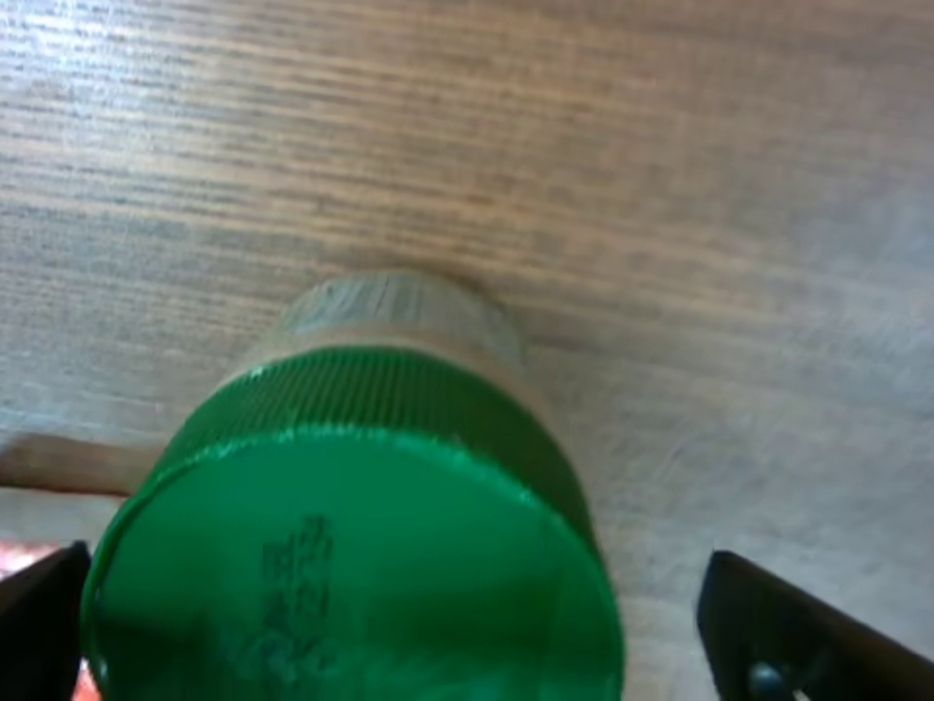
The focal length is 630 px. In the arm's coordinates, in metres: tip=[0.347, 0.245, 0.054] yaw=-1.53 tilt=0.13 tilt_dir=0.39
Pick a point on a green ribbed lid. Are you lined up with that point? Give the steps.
Green ribbed lid: pixel (364, 526)
Spot straight below the gripper: (395, 581)
Error right in the picture ≈ -0.003 m
Error up in the picture ≈ 0.019 m
Picture right, in the arm's axes = (cos(yaw), sin(yaw)) = (cos(-1.53), sin(-1.53)) = (0.041, -0.999)
Picture up, in the arm's axes = (-sin(yaw), cos(yaw)) = (0.999, 0.041)
Move = error right × picture right + error up × picture up = -0.003 × (0.041, -0.999) + 0.019 × (0.999, 0.041) = (0.019, 0.004) m
Goal = tip + move = (0.347, 0.245) + (0.019, 0.004) = (0.366, 0.249) m
Distance to move = √(0.019² + 0.004²) = 0.019 m
Lined up (within 0.02 m)? 0.019 < 0.02, so yes
